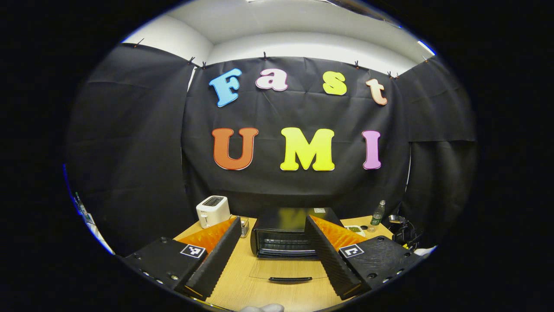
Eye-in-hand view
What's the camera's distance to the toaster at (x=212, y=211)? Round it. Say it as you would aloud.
Fifty-eight centimetres
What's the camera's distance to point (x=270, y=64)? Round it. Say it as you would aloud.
Eighty-five centimetres
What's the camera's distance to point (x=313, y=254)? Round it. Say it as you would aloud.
Forty-two centimetres
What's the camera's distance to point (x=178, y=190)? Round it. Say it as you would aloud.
Seventy-eight centimetres
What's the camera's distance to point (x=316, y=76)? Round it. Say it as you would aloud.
Eighty-two centimetres
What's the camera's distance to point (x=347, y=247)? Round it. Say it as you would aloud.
Seven centimetres
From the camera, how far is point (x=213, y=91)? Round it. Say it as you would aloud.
Eighty-seven centimetres
